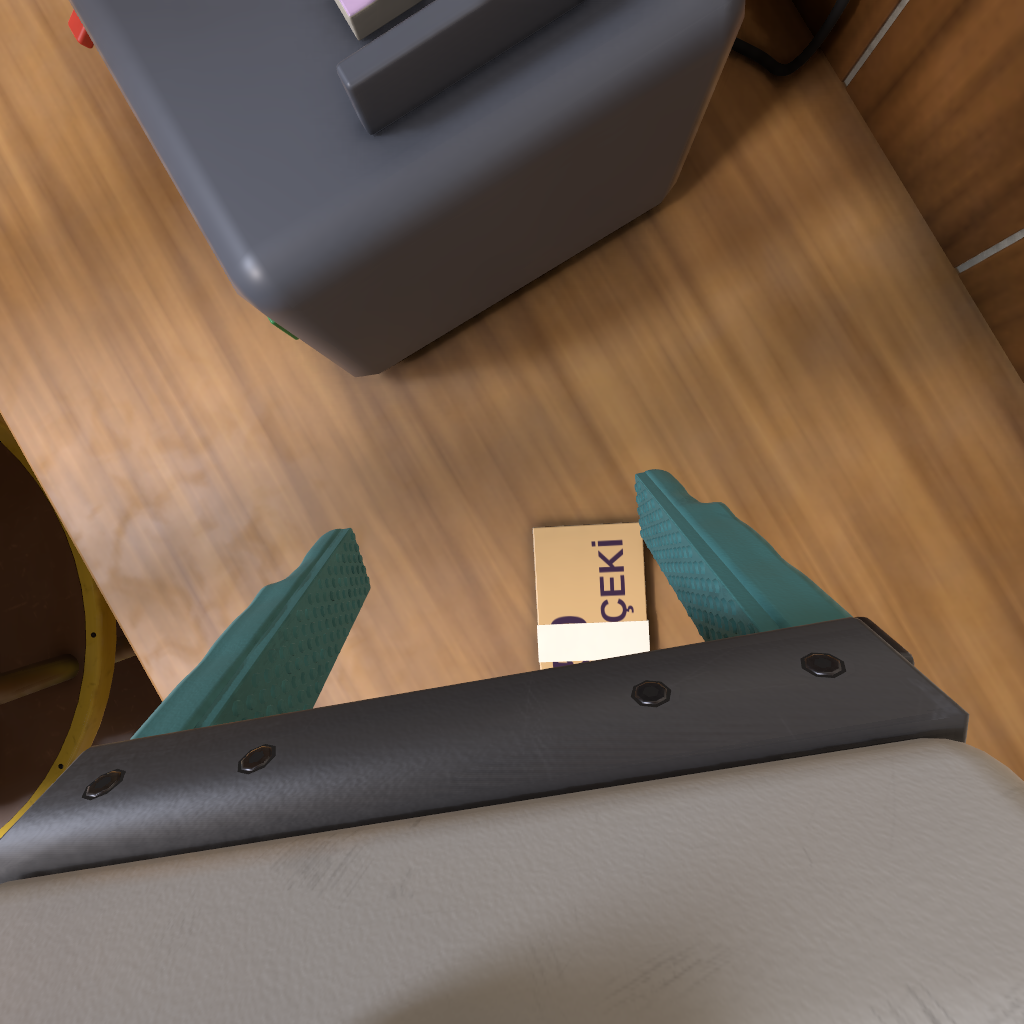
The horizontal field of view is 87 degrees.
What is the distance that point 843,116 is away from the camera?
0.34 meters

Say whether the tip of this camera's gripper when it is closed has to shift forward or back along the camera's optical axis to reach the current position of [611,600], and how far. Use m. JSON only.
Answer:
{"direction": "forward", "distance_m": 0.160}

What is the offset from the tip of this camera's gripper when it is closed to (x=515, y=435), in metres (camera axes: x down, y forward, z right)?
(-0.058, 0.172, 0.007)

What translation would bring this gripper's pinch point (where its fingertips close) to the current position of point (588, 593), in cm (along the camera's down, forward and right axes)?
(4.5, 16.1, 5.4)

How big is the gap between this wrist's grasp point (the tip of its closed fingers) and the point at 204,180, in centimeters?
17.9

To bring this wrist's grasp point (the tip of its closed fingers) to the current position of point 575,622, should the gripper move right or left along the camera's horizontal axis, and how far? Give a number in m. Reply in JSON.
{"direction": "right", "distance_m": 0.046}

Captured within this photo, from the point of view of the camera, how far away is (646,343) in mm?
352

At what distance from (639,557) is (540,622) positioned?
76mm

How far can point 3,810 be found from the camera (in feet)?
1.90

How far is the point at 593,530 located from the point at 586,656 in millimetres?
81

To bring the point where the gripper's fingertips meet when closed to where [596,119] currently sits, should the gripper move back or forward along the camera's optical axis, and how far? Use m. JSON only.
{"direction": "forward", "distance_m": 0.032}

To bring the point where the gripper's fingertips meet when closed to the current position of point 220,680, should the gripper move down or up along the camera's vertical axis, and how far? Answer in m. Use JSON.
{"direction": "down", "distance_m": 0.026}

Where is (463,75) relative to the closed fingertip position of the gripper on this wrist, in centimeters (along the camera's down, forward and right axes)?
(-16.9, 1.5, -1.3)

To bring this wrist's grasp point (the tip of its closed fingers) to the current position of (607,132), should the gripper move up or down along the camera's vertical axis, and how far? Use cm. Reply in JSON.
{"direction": "up", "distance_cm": 16.7}

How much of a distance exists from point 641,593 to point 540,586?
0.212ft

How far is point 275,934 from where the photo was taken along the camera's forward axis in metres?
0.05

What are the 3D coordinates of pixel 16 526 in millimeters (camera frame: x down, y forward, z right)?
(15, 576, -529)

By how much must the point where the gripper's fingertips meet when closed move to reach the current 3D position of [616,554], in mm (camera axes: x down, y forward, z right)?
(20, 160, 72)

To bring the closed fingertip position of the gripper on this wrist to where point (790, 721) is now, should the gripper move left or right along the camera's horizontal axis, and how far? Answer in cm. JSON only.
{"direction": "right", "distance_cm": 3.5}

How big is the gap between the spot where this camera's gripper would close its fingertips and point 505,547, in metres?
0.17
